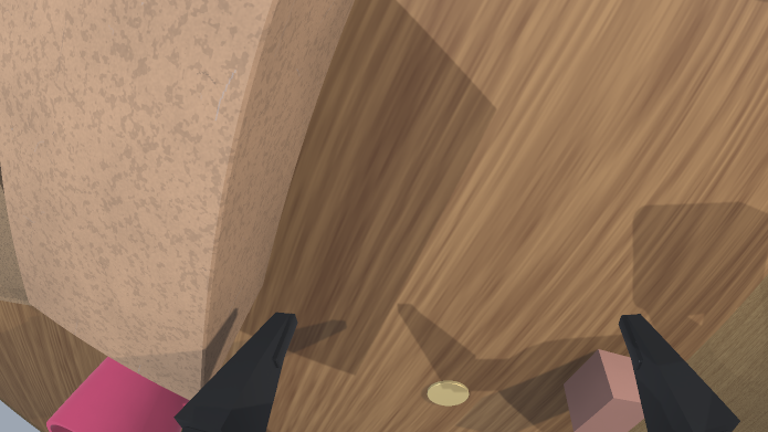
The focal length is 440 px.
### What's the planar correction from the current tool axis to the coin (cm)?
Left: 0.4cm; down: 10.7cm.

### How far is the box at (155, 118) from where the fingertips are (cm)?
9.6cm.

### Is the block at (603, 394) on the left or right of the gripper as seen in the photo?
Right.

### Must the end effector translate rightward to align with the cup? Write 1 for yes and 0 for no.
0

